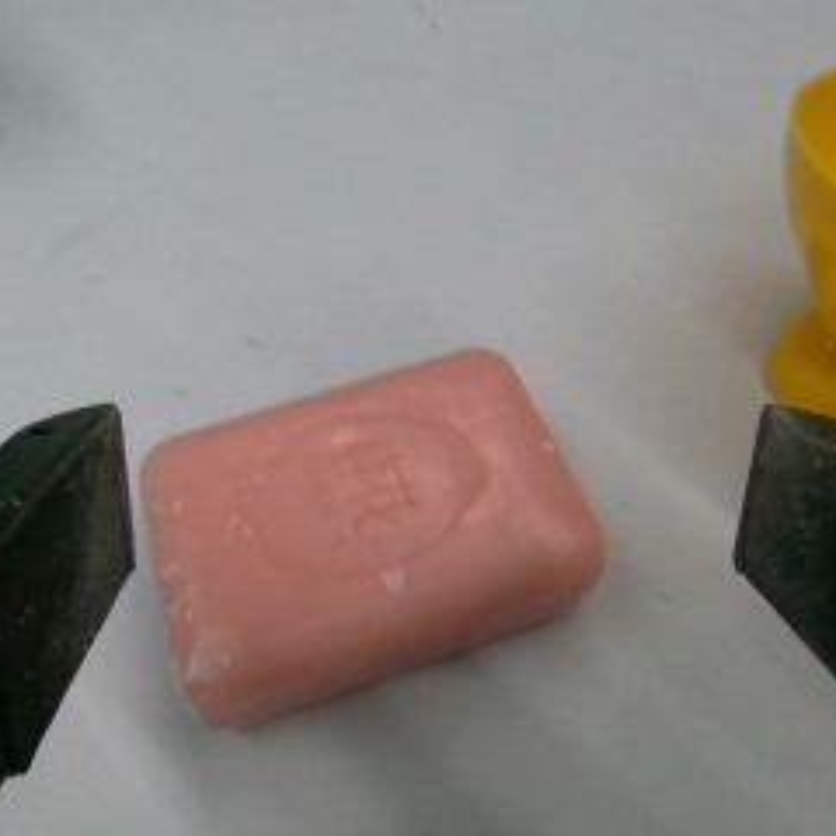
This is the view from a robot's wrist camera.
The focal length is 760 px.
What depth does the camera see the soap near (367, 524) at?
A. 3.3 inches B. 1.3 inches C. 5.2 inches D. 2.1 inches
C. 5.2 inches
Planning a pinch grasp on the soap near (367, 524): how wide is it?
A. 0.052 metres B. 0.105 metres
A. 0.052 metres
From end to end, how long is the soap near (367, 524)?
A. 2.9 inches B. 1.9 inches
A. 2.9 inches
